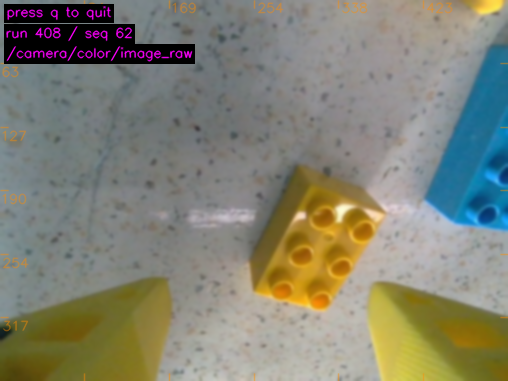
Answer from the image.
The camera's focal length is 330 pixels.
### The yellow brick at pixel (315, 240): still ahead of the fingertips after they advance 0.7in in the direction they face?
yes

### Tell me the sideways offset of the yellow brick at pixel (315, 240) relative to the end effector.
0.7in to the right

